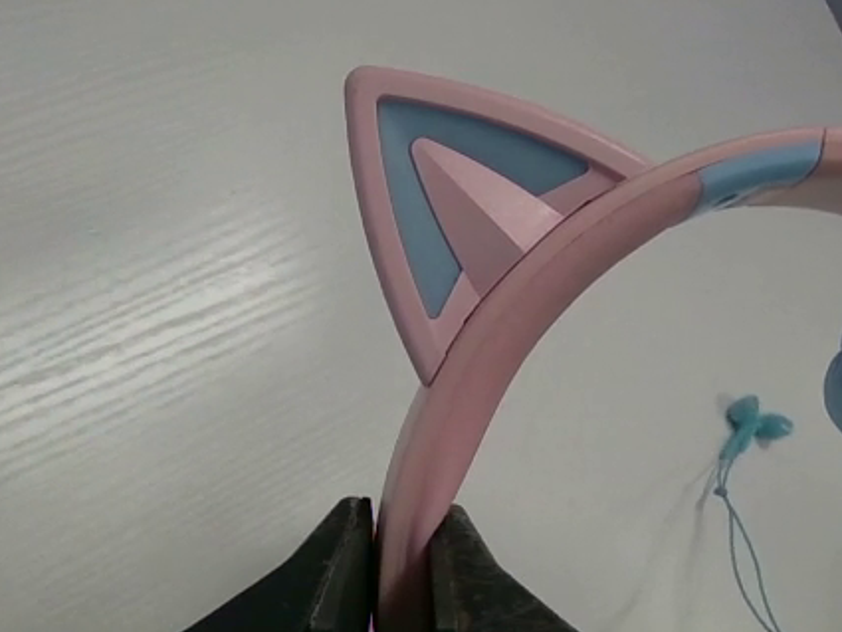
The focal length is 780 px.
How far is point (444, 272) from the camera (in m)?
0.127
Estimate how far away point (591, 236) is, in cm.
12.7
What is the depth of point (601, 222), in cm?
12.7
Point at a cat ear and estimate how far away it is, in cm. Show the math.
Location: (468, 171)
Endpoints: (346, 81), (519, 256)
Size in the image = √((519 − 346)² + (256 − 81)²) = 246 px
Physical size ≈ 4.0 cm
Depth = focal length × physical size / size in the image = 780 × 4.0 / 246 = 12.7 cm
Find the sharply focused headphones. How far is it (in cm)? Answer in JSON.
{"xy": [498, 207], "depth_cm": 12.8}
